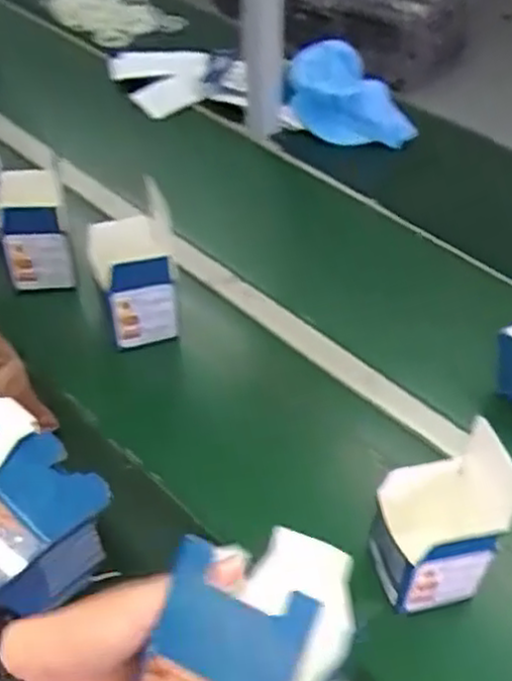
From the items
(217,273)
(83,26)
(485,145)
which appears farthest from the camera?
(83,26)

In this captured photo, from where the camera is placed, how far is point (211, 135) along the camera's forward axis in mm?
1212

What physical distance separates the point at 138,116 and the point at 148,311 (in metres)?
0.522

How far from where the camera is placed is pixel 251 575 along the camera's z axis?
16.46 inches

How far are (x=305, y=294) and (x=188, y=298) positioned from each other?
1.277 feet

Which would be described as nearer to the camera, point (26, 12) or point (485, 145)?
point (485, 145)

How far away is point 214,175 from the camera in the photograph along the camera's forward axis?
1.226 metres

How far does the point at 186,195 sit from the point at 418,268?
409 mm

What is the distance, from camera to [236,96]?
3.962 ft

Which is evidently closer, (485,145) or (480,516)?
(480,516)

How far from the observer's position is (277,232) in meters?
1.266

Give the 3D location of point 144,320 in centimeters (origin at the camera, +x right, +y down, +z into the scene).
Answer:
(-12.8, -2.2, 87.2)

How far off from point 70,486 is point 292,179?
744 millimetres

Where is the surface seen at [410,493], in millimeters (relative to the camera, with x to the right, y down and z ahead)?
(137, 136, 633)

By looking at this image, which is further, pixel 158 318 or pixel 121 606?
pixel 158 318

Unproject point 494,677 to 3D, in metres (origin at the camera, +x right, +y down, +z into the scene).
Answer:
(0.286, 0.404, 0.829)

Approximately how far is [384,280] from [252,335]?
0.344m

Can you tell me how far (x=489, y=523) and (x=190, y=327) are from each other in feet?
1.542

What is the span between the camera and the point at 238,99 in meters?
1.207

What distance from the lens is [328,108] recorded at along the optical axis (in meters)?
1.158

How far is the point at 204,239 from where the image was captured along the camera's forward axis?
1.296 meters

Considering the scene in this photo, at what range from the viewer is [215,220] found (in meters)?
1.269

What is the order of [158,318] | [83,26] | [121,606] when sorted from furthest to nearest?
1. [83,26]
2. [158,318]
3. [121,606]
